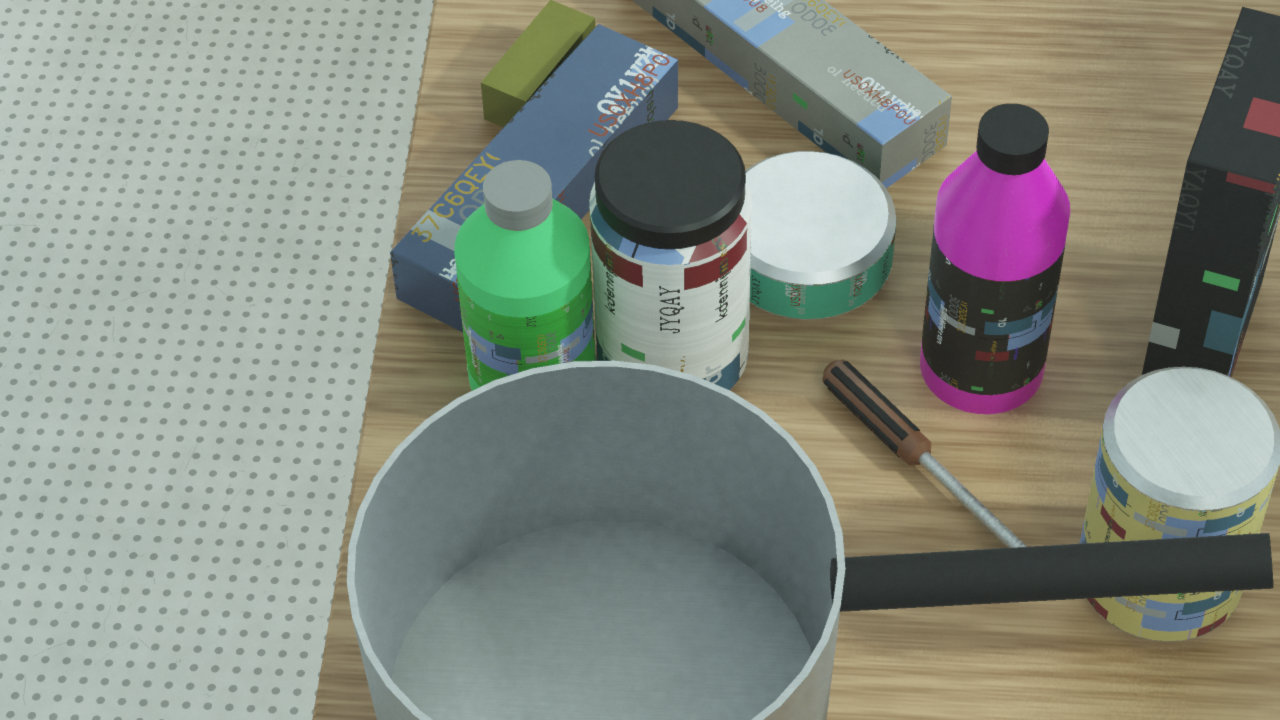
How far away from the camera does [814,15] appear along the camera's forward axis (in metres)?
1.371

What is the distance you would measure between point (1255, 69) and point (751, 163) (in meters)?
0.295

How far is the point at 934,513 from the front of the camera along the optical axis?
1227 mm

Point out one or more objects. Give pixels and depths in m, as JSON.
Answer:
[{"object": "bottle", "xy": [995, 267], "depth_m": 1.176}, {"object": "box", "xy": [1224, 209], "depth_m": 1.136}]

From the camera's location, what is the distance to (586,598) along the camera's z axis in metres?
1.197

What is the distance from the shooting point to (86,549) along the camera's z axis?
81.97 inches

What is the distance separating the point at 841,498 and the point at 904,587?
0.170 m

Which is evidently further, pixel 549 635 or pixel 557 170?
pixel 557 170

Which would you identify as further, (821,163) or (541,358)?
(821,163)

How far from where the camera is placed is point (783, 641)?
1181 millimetres

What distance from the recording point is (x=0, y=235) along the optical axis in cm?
228.1

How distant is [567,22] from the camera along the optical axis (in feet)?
4.547

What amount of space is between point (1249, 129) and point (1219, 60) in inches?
10.89

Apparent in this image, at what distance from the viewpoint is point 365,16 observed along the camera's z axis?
243.4cm

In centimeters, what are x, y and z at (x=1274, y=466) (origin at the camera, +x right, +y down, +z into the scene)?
(26.2, 4.4, 110.8)

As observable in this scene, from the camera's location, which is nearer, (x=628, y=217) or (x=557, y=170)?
(x=628, y=217)

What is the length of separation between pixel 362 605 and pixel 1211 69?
567 mm

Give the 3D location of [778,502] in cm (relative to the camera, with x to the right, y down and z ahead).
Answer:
(5.9, 6.1, 114.8)
